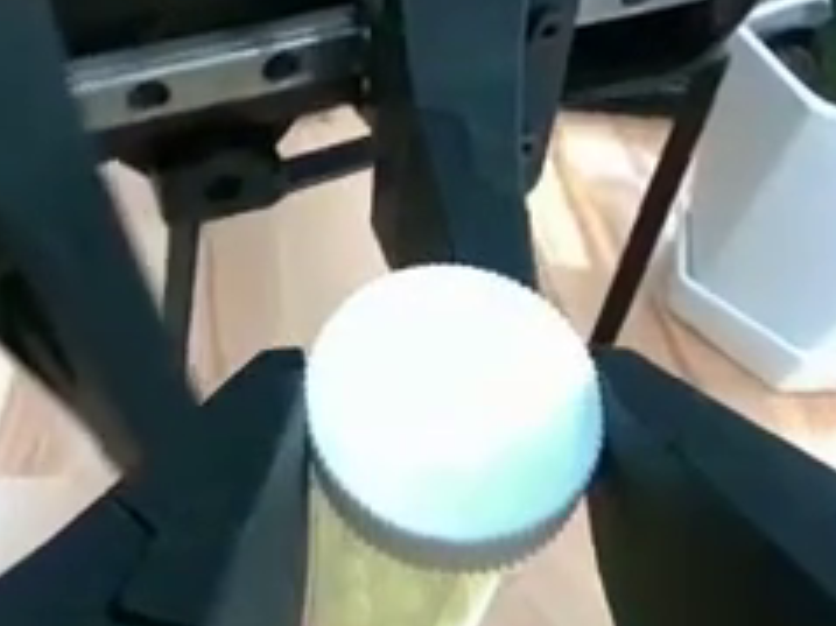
Prompt: Could you estimate how far the white cap at column 452, row 400 is from the camera? Use millimetres.
Response: Approx. 94mm

Prompt: What's the minimum gripper opening that fits around the white cap at column 452, row 400? Use millimetres.
Response: Approx. 24mm

